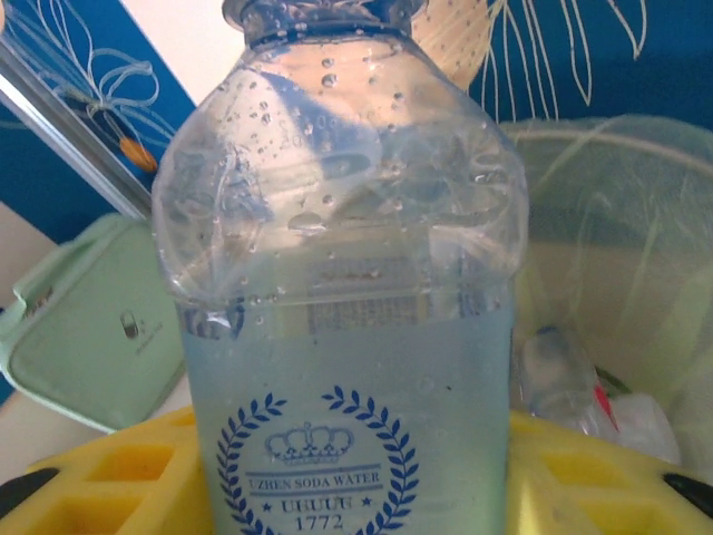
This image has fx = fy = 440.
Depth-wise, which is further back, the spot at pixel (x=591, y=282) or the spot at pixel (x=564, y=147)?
spot at pixel (x=591, y=282)
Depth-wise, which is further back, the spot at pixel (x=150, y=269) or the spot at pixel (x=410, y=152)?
spot at pixel (x=150, y=269)
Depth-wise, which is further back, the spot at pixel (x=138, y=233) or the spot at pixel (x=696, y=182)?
spot at pixel (x=138, y=233)
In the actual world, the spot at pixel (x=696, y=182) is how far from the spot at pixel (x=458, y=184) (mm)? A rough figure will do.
226
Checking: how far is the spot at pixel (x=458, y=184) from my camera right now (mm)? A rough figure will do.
64
